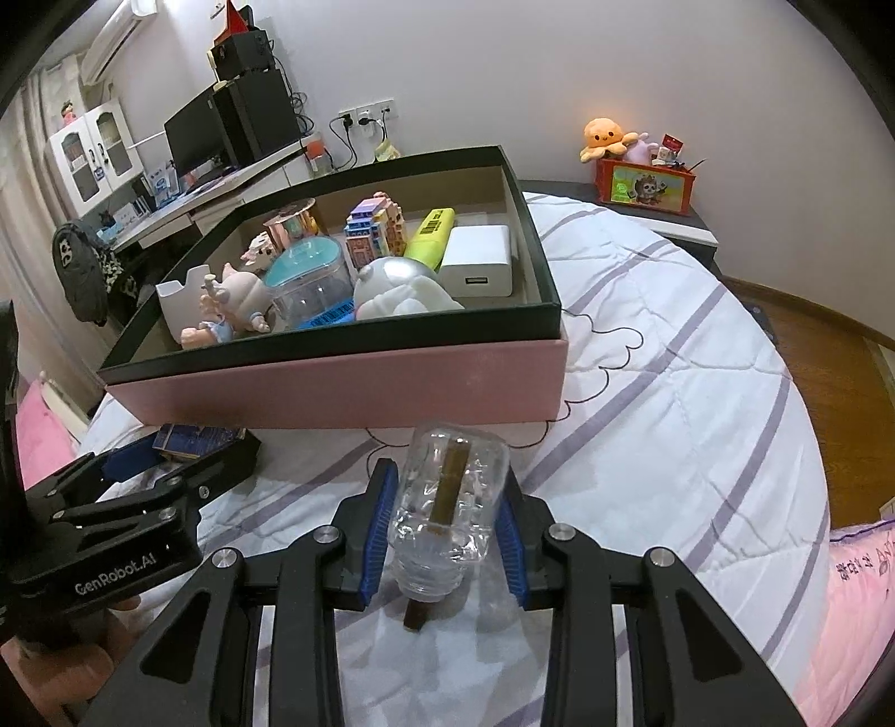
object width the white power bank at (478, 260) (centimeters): 4
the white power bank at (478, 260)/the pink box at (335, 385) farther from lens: white power bank
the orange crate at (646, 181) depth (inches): 32
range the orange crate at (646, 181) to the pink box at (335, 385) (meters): 1.16
